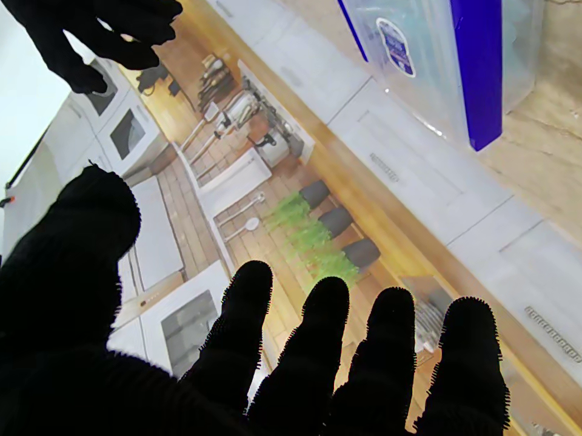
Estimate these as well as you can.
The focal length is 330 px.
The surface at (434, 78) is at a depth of 0.246 m.
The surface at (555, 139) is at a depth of 0.314 m.
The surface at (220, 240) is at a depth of 0.695 m.
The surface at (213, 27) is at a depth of 0.944 m.
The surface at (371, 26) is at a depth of 0.282 m.
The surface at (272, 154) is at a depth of 0.760 m.
